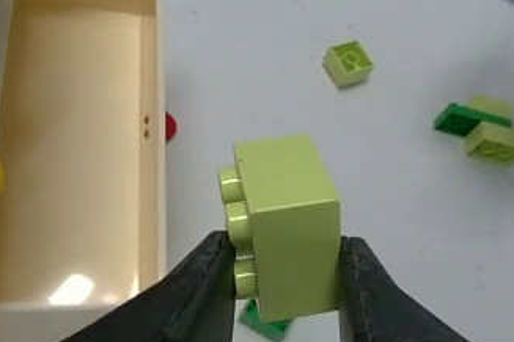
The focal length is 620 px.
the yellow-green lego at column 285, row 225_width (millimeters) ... 24
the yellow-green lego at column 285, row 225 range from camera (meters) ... 0.131
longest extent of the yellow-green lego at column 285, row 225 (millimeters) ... 42
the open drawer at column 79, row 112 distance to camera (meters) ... 0.365
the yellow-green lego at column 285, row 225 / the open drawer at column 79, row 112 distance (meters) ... 0.273
